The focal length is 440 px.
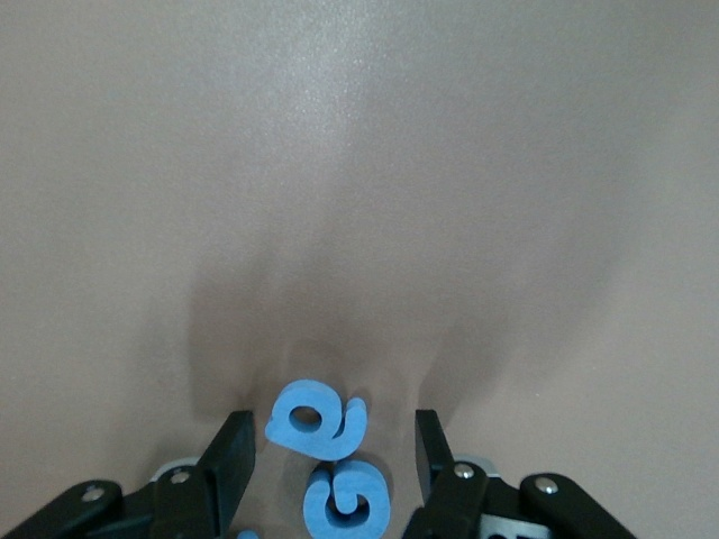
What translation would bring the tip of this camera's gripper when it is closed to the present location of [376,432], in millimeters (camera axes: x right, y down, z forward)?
(16, 0, -4)

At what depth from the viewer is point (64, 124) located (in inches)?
5.47

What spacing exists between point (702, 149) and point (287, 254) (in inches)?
5.97

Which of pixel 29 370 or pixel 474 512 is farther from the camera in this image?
pixel 29 370

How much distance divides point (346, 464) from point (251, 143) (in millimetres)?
118

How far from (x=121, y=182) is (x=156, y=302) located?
4.1cm

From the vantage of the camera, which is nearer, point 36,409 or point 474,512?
point 474,512

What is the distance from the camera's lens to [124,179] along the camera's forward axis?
142 millimetres

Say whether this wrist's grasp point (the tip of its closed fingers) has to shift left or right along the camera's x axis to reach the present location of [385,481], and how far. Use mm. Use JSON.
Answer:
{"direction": "right", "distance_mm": 20}

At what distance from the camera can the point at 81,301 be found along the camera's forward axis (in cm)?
14.7

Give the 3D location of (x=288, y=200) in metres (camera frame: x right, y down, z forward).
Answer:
(-0.025, -0.024, 0.147)

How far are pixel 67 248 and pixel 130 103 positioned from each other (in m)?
0.052

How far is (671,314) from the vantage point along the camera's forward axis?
0.161 m

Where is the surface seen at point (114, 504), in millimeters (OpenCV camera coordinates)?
(-59, 56, 103)

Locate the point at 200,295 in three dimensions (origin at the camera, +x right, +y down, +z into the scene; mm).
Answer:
(-55, 8, 149)

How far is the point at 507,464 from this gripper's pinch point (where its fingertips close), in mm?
68

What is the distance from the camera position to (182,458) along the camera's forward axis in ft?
0.513

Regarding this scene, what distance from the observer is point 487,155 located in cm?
14.9

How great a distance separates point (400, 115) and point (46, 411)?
160 mm

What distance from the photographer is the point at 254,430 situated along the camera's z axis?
0.157 m

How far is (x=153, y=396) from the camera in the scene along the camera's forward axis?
153 mm

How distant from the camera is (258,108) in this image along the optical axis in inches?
5.60

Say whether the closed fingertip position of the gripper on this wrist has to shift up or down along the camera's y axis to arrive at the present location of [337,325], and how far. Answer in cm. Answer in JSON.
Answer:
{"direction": "up", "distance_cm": 4.1}

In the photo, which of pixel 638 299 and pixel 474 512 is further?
pixel 638 299

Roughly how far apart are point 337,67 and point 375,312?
0.083 metres
